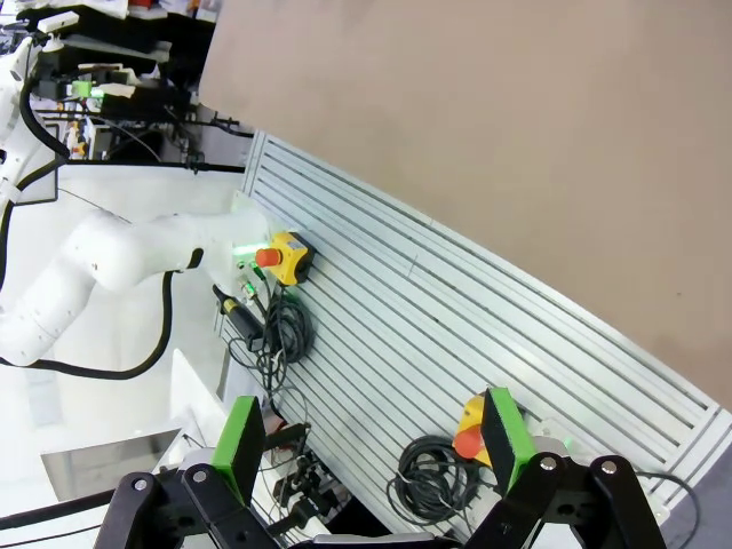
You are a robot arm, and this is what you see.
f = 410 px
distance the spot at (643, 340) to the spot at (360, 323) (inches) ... 19.7
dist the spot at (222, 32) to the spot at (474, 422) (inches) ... 34.3
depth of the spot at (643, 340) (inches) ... 12.3
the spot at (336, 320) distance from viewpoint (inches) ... 30.8
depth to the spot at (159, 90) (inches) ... 102.9
